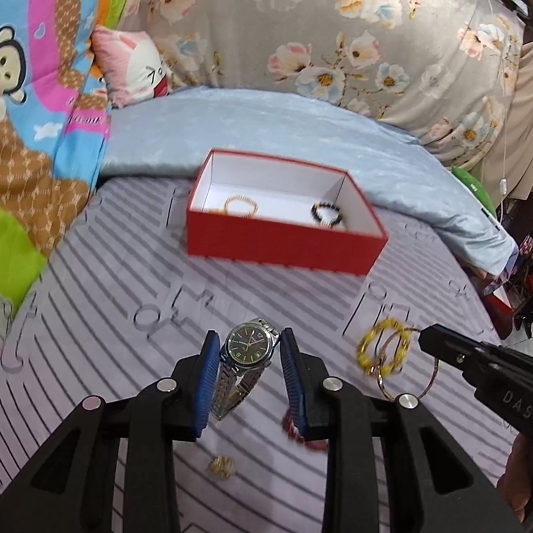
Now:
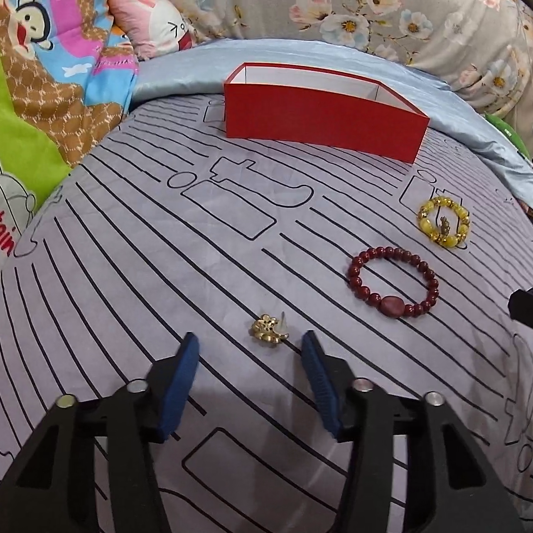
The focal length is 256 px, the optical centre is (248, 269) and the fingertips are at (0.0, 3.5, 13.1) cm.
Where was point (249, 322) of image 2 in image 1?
[207, 460]
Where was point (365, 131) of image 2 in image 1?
[322, 254]
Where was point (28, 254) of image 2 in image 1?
[17, 370]
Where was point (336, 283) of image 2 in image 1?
[273, 428]
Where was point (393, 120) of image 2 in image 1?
[351, 243]
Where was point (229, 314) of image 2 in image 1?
[193, 454]
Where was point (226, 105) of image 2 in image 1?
[188, 225]
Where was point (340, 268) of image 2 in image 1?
[279, 415]
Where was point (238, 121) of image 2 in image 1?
[199, 240]
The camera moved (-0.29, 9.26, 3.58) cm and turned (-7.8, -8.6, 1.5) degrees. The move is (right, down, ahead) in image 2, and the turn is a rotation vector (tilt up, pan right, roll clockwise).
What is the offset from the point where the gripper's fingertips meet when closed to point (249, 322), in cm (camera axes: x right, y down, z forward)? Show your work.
In image 1: (207, 460)
Lens distortion: too large to triangulate
Estimated depth ≈ 13.5 cm
Right of the camera = (x - centre x) * depth / focal length = (249 - 248) * 13.5 / 256 = 0.1 cm
Down from the camera = (y - centre y) * depth / focal length = (322 - 269) * 13.5 / 256 = 2.8 cm
From the fingertips = (right, down, depth) - fingertips = (0.1, 2.8, 13.5) - (0.0, 3.5, 13.1) = (0.1, -0.7, 0.4) cm
Between the fingers? maybe
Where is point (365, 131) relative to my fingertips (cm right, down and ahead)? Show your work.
In image 1: (322, 254)
Lens distortion: too large to triangulate
Estimated depth ≈ 22.7 cm
Right of the camera ≈ 12.7 cm
Down from the camera ≈ -15.0 cm
From the fingertips = (right, down, depth) - fingertips = (12.7, -15.0, 22.7) - (0.0, 3.5, 13.1) = (12.7, -18.5, 9.6) cm
Between the fingers? no
